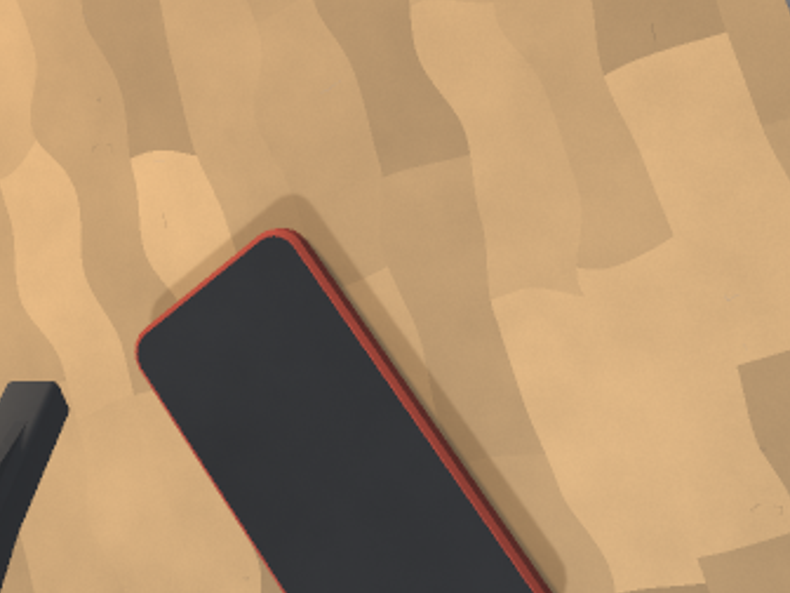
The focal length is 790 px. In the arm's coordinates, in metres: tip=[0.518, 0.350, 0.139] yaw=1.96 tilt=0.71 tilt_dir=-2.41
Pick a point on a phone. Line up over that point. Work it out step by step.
Phone: pixel (337, 464)
Spot straight below the gripper: (545, 289)
Offset right in the image ≈ -0.059 m
Offset up in the image ≈ -0.052 m
Image right, in the arm's axes = (cos(yaw), sin(yaw)) = (cos(1.96), sin(1.96)) = (-0.379, 0.925)
Image up, in the arm's axes = (-sin(yaw), cos(yaw)) = (-0.925, -0.379)
Move = offset right × image right + offset up × image up = -0.059 × (-0.379, 0.925) + (-0.052) × (-0.925, -0.379) = (0.070, -0.035) m
Target = tip + move = (0.518, 0.350) + (0.070, -0.035) = (0.588, 0.315) m
Length of the move = √(0.070² + (-0.035)²) = 0.078 m
Lined up already (within 0.02 m)? 0.078 ≥ 0.02, so no
